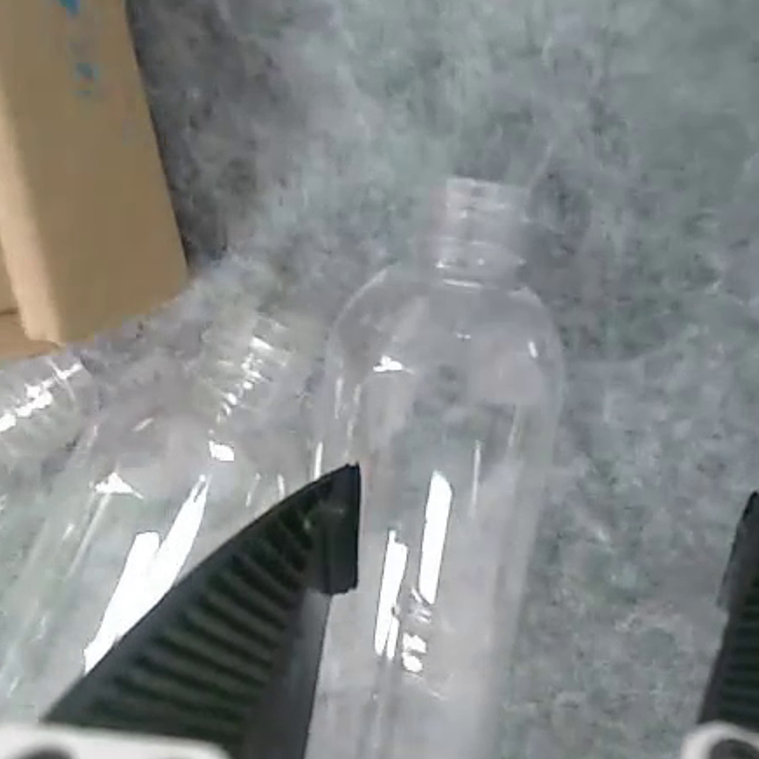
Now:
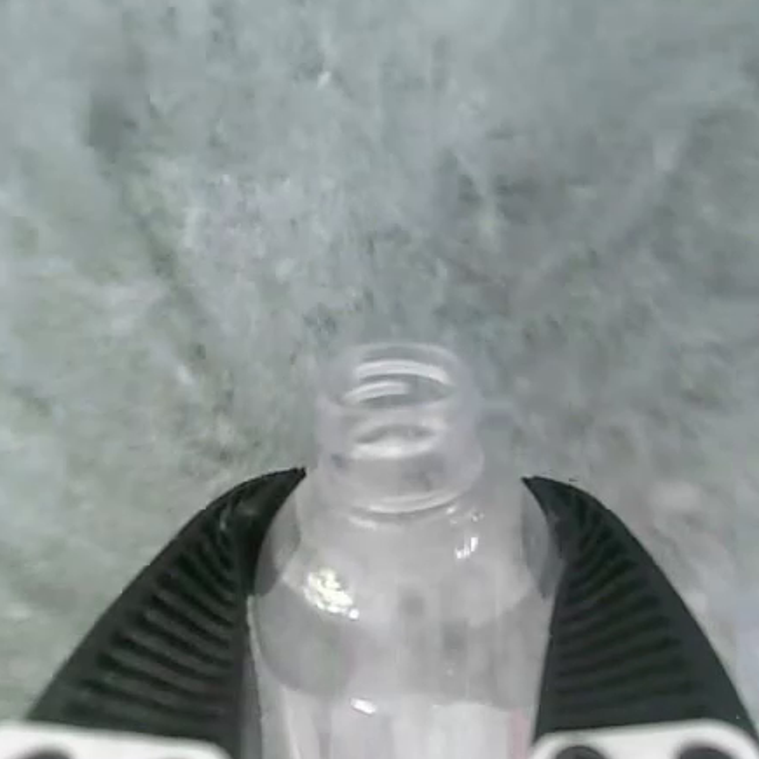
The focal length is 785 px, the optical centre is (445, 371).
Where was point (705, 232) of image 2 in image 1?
out of view
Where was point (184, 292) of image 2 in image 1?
[594, 442]
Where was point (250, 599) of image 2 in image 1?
on the gripper
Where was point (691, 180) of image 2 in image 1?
out of view
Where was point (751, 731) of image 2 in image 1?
on the gripper
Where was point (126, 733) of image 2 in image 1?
on the gripper
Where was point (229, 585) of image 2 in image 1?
on the gripper
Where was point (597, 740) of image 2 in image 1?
on the gripper
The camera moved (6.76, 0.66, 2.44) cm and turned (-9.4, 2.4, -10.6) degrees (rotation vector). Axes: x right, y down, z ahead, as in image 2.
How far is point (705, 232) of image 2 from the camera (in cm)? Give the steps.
Match in image 1: out of view, so can't triangulate
Depth ~ 12.9 cm
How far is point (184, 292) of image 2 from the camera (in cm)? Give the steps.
Match in image 1: (594, 442)
Lens distortion: small
With the camera's turn undone = (594, 442) rotated by (9.4, -2.4, 10.6) degrees = (556, 337)
Parallax in x = 556 - 184 = 372 px
Pixels from centre = 556 - 445 = 111 px
Depth = (focal length * move right - pixels from centre * move ahead) / parallax = (785 * 6.76 - 111 * 2.44) / 372 = (5306.6 - 270.84) / 372 = 5035.76 / 372 = 13.5 cm
